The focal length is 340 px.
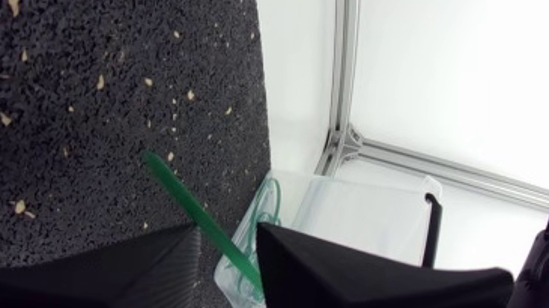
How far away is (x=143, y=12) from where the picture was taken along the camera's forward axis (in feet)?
0.428

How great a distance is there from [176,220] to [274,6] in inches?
7.85

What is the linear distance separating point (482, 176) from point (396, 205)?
0.575 meters

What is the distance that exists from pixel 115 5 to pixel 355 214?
268 millimetres

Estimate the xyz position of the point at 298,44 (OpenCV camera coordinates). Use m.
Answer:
(0.030, -0.128, 0.388)

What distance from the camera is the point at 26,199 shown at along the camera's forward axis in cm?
9.8

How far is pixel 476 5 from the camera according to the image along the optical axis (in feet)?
1.603

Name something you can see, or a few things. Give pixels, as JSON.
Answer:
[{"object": "tie", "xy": [194, 212]}]

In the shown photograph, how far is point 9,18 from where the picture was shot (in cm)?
7.4

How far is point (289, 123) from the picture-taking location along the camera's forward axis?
0.438m

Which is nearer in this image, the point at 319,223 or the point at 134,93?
the point at 134,93

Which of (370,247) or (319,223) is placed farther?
(319,223)

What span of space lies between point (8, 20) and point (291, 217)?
28.3 centimetres

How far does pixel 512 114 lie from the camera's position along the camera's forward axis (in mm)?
601

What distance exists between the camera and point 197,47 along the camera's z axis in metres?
0.179

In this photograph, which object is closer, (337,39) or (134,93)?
(134,93)

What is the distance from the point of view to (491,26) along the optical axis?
50.1 centimetres

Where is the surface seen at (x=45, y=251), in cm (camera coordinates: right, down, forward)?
(-9.0, 4.1, 11.1)
